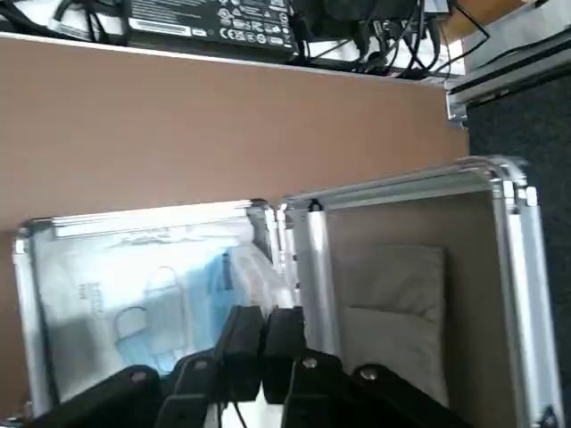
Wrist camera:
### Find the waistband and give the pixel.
I don't see the waistband anywhere in the frame.

### Compared with point (93,366), is point (79,203) closer to the camera? (Y/N)
N

### Does this frame include the open medical kit? (Y/N)
Y

### Is point (266,372) further away from the camera than point (268,125)? (Y/N)
N

